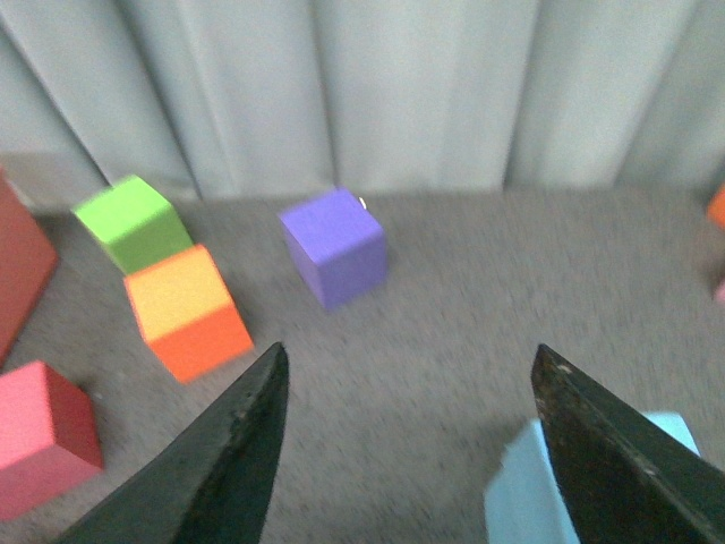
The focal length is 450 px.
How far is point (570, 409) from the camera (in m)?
0.084
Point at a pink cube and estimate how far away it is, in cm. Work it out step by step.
Pixel: (49, 441)
Edges: (51, 368), (51, 498)
Span in the image = 498 - 368 = 130 px
Physical span ~ 7.7 cm
Depth = focal length * physical span / span in the image = 450 * 7.7 / 130 = 26.7 cm
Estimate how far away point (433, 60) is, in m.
0.346
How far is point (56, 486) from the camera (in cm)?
27.0
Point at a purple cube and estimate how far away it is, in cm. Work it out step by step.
Pixel: (335, 240)
Edges: (313, 198), (363, 292)
Span in the image = sqrt((363 - 313)**2 + (292 - 198)**2) = 106 px
Physical span ~ 8.6 cm
Depth = focal length * physical span / span in the image = 450 * 8.6 / 106 = 36.5 cm
